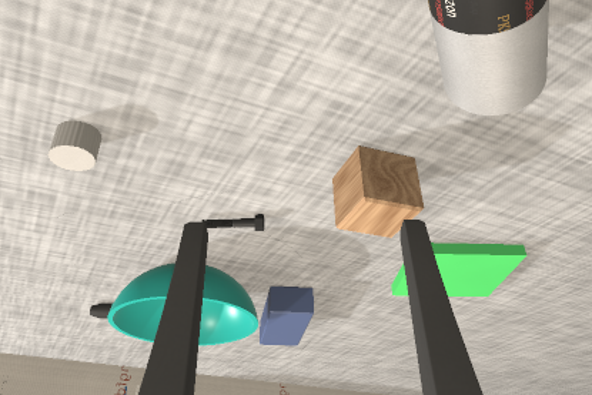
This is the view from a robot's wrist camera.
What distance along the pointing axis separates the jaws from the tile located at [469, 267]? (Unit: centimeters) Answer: 8.2 cm
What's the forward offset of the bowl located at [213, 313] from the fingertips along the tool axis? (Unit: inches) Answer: 3.0 in
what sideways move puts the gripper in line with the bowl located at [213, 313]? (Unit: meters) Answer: 0.054 m left
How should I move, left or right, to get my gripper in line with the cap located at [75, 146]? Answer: left
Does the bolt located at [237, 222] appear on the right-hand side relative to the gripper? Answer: no
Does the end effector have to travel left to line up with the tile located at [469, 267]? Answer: no
